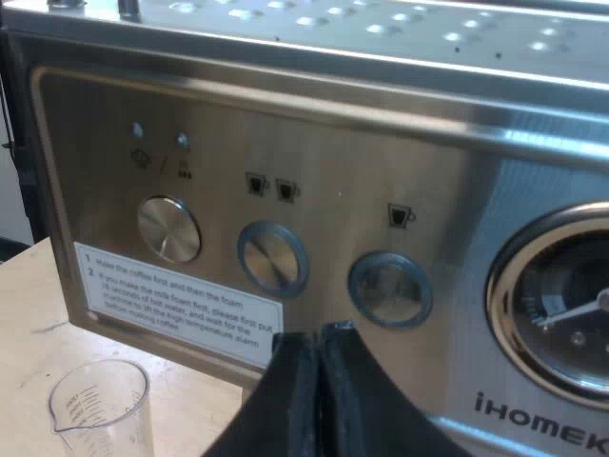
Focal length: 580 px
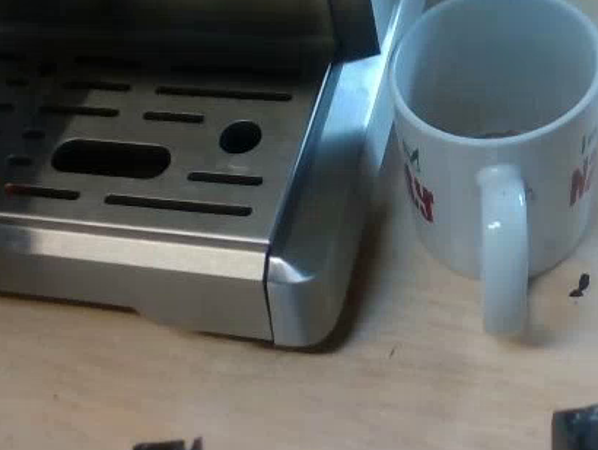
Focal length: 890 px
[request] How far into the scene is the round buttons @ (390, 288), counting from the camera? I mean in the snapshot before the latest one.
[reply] 0.130 meters
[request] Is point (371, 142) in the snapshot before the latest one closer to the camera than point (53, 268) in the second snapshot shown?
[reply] Yes
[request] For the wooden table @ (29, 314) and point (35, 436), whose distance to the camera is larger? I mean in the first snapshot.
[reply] The wooden table @ (29, 314)
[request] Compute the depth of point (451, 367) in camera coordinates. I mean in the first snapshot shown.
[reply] 0.133 meters
